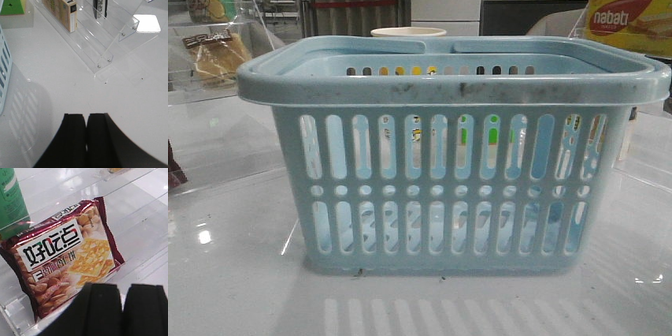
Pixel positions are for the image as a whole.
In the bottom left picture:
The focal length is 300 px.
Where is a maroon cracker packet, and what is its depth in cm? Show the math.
Pixel: (65, 254)
Edge pixels: (19, 282), (110, 232)
Size in the image = √((110 - 19)² + (282 - 232)²) = 104 px
Actual size ≈ 13.6 cm
Distance from the camera = focal length · actual size / size in the image = 300 · 13.6 / 104 = 39.2 cm
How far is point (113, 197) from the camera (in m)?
0.603
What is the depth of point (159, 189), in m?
0.618
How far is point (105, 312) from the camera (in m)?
0.094
